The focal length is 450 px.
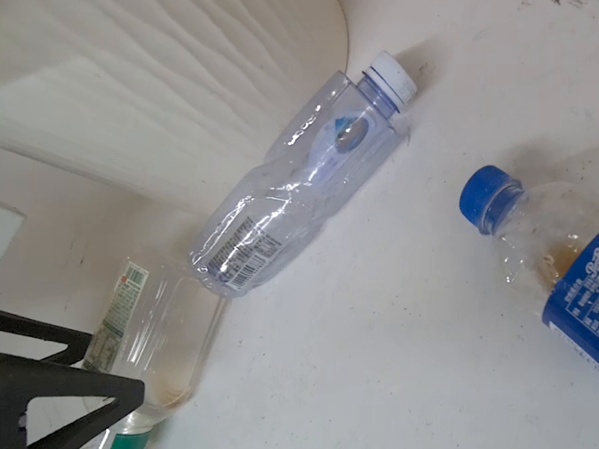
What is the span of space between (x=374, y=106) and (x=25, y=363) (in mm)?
236

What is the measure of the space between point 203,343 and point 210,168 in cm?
12.0

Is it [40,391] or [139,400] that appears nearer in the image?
[40,391]

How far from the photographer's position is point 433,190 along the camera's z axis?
281 mm

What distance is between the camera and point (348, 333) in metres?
0.29

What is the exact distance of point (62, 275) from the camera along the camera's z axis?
0.52 m

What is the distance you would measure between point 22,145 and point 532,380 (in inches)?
11.60

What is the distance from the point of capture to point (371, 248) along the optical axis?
297 millimetres

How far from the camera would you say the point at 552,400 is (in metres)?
0.20

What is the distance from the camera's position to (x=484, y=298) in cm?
23.7

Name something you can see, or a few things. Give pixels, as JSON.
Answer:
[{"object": "bluish clear bottle", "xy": [305, 176]}]

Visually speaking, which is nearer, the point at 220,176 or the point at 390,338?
the point at 390,338

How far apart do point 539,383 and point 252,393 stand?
19.5 centimetres

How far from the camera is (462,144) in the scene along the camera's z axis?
10.95 inches

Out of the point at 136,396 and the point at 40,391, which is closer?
the point at 40,391

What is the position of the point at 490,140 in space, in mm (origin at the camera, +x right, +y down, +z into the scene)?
(120, -50, 267)

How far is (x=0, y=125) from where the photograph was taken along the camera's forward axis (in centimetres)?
26.8

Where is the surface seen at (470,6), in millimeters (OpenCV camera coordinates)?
(121, -144, 309)
